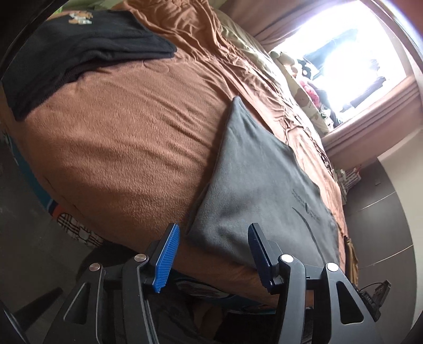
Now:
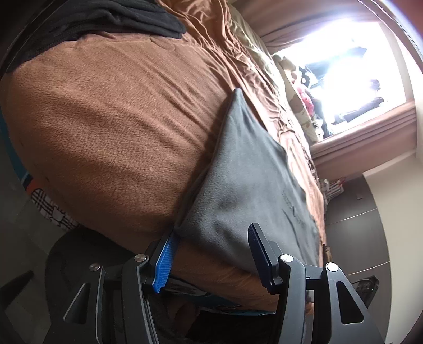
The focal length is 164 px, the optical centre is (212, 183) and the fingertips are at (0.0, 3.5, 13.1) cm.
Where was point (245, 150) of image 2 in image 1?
[248, 157]
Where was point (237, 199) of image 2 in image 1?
[239, 206]
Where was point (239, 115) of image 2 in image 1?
[239, 125]
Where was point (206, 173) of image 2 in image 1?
[208, 187]
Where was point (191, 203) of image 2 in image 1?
[195, 214]
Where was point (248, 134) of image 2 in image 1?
[251, 140]
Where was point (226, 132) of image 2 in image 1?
[225, 146]
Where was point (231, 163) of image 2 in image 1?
[232, 174]
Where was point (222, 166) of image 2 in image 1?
[222, 178]
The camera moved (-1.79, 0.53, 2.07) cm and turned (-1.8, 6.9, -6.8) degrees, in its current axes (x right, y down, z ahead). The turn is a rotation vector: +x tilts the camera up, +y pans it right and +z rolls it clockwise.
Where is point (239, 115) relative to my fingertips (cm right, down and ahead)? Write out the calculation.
Same point in image 1: (239, 125)
Lens distortion: small
With the camera's turn undone = (239, 125) rotated by (1.8, -6.9, 6.8) degrees = (226, 123)
Shift in x = 226 - 239 = -13 px
Pixels from centre = 226 - 212 = 14 px
Depth = (focal length * move right - pixels from centre * move ahead) / shift = (164 * (-1.79) - 14 * 2.07) / (-13) = (-293.56 - 28.98) / (-13) = -322.54 / (-13) = 24.8 cm
Right of the camera: about 4.5 cm
Down from the camera: about -11.0 cm
Offset = (right, down, depth) - fingertips = (4.5, -11.0, 24.8) - (0.0, 3.5, 13.1) = (4.5, -14.5, 11.7) cm
Between the fingers? no
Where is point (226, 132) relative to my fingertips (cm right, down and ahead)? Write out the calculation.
Same point in image 1: (225, 146)
Lens distortion: small
With the camera's turn undone = (225, 146) rotated by (1.8, -6.9, 6.8) degrees = (210, 141)
Shift in x = 210 - 226 = -16 px
Pixels from centre = 210 - 212 = -2 px
Depth = (focal length * move right - pixels from centre * move ahead) / shift = (164 * (-1.79) - (-2) * 2.07) / (-16) = (-293.56 - (-4.14)) / (-16) = -289.42 / (-16) = 18.1 cm
Right of the camera: about 1.6 cm
Down from the camera: about -5.8 cm
Offset = (right, down, depth) - fingertips = (1.6, -5.8, 18.1) - (0.0, 3.5, 13.1) = (1.6, -9.3, 5.0) cm
Between the fingers? no
